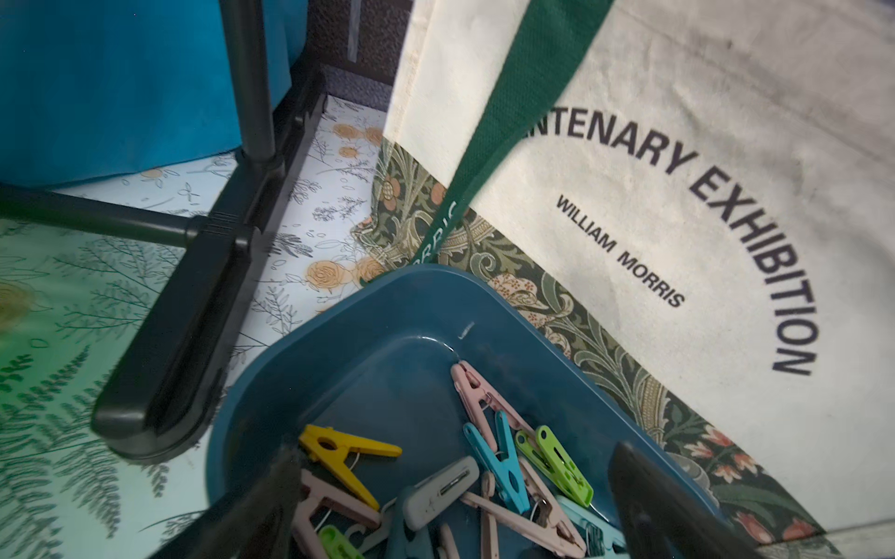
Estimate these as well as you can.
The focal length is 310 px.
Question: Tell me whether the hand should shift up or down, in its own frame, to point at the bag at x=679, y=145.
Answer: up

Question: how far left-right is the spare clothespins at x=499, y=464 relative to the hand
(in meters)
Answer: 0.027 right

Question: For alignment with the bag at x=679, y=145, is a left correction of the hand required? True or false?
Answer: false

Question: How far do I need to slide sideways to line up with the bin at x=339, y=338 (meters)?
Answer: 0.064 left

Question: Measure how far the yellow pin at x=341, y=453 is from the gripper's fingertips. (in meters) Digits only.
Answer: 0.102

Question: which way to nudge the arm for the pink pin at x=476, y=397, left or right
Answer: right

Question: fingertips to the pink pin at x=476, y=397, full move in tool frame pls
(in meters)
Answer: 0.015 right, then 0.071 down, then 0.093 forward

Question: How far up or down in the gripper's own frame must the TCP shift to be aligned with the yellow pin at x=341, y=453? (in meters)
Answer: 0.065 down

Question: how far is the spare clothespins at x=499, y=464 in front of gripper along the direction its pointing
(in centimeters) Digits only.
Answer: 5.8

